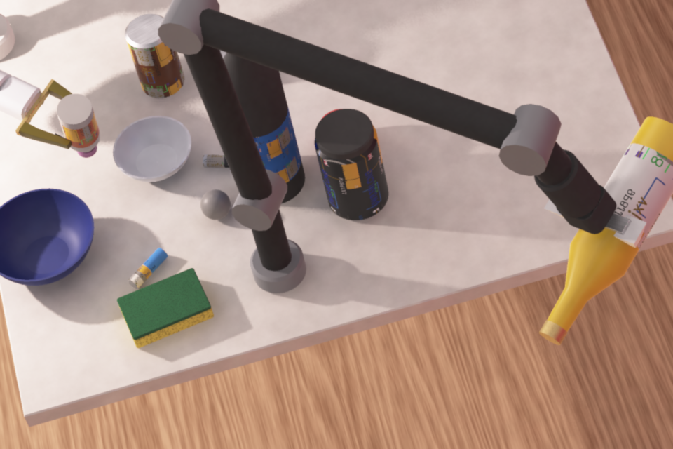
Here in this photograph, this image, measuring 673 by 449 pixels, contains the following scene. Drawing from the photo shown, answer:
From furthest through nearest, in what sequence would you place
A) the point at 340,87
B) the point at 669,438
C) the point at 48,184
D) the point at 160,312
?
the point at 669,438 > the point at 48,184 > the point at 160,312 > the point at 340,87

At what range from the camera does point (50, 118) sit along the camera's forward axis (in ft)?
10.947

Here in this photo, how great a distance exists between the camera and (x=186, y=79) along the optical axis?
3344 millimetres

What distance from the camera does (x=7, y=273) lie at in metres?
3.147

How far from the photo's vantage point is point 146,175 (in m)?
3.242

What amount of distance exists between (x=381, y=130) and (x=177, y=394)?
1036 millimetres

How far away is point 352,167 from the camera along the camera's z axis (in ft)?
9.979

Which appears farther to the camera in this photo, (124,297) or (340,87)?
(124,297)

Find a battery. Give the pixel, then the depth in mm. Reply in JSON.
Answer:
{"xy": [148, 268], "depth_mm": 3126}

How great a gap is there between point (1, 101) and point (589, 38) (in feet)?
2.805

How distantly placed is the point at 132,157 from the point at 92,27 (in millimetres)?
279

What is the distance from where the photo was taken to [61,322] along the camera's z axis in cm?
311.3

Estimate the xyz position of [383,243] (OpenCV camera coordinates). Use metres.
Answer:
(0.065, 0.026, 3.115)

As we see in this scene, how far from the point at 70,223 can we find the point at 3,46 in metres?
0.362

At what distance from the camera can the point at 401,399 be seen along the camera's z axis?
4024mm

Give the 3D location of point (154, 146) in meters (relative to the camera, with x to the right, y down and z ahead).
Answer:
(-0.265, -0.113, 3.270)

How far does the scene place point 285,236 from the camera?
303.9cm
